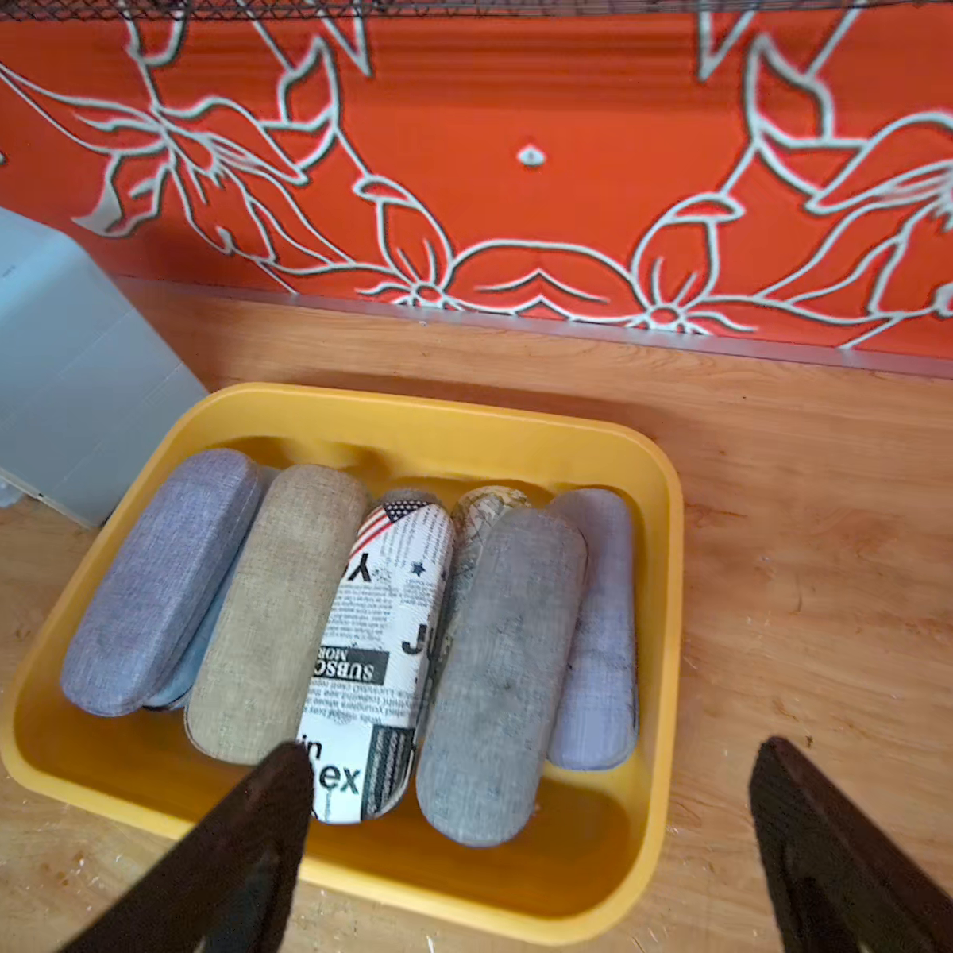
Q1. Is the yellow tray at (599,822) leftward or rightward of the gripper? Tell me briefly.
A1. Right, as far as I can tell.

Q2. find the forward offset of the yellow tray at (599,822) from the fingertips along the approach axis
Give it in m. Tell me briefly.
A2. About 0.123m along the axis.

Q3. In this camera frame, is the yellow tray at (599,822) above or below where the gripper is pointing, i.e. should it move up or down? Tell me briefly.
A3. Down.

